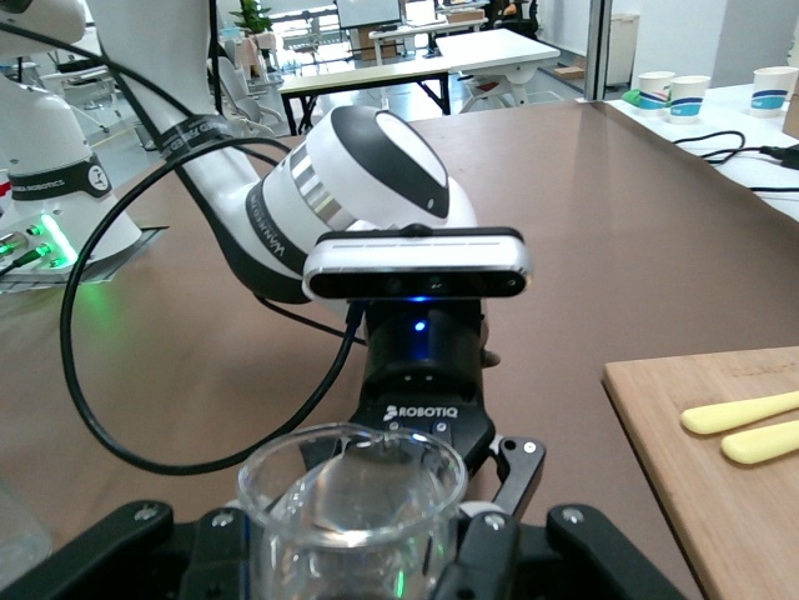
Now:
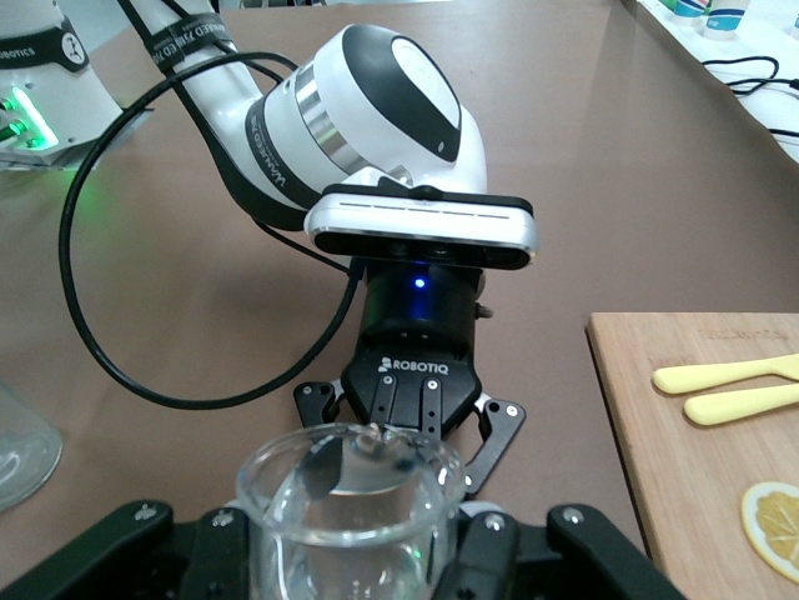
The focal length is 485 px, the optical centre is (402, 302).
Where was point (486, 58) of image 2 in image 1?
[473, 157]
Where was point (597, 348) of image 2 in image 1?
[616, 397]
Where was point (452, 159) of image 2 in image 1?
[443, 215]
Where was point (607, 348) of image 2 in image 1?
[627, 395]
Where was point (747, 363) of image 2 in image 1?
[779, 396]
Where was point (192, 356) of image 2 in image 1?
[197, 444]
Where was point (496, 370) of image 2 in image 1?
[513, 428]
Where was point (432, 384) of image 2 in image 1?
[441, 426]
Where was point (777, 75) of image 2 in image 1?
[745, 145]
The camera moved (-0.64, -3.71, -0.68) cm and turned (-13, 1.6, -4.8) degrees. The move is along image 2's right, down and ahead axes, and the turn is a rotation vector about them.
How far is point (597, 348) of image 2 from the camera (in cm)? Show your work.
In image 1: (616, 397)
Lens distortion: small
Without the rotation = (616, 397) rotated by (13, -1.6, 4.8) degrees = (592, 302)
Parallax in y = 302 − 348 = -46 px
Pixels from centre = 302 − 302 = 0 px
Depth = (focal length × move down − pixels from centre × move ahead) ÷ parallax = (485 × (-3.71) − 0 × (-0.68)) ÷ (-46) = (-1799.35 − 0) ÷ (-46) = -1799.35 ÷ (-46) = 39.1 cm
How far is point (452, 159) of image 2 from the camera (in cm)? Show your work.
In image 1: (443, 215)
Lens distortion: small
Without the rotation = (443, 215) rotated by (13, -1.6, 4.8) degrees = (444, 98)
Parallax in y = 98 − 159 = -61 px
Pixels from centre = 98 − 302 = -204 px
Depth = (focal length × move down − pixels from centre × move ahead) ÷ parallax = (485 × (-3.71) − (-204) × (-0.68)) ÷ (-61) = (-1799.35 − 138.72) ÷ (-61) = -1938.07 ÷ (-61) = 31.8 cm
